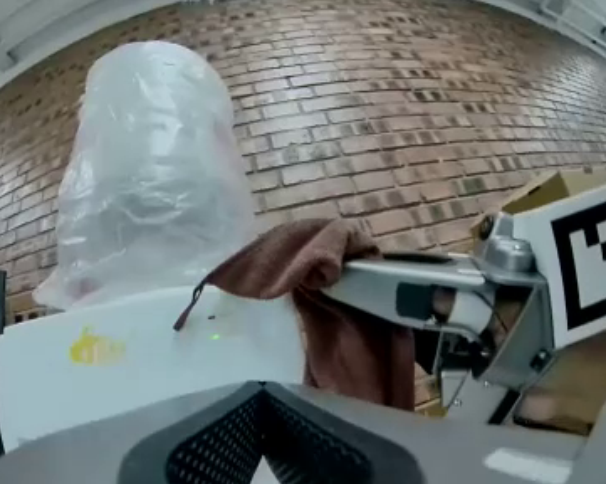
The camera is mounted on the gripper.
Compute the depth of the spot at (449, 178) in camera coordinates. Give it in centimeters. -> roughly 72.0 centimeters
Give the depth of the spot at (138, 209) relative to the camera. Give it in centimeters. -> roughly 21.6 centimeters
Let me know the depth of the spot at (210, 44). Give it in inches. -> roughly 33.3 inches
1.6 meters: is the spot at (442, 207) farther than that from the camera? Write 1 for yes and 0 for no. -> 0
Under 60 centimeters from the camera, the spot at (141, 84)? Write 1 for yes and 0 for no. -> 1
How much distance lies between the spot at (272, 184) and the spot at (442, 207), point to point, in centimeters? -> roughly 47.3 centimeters
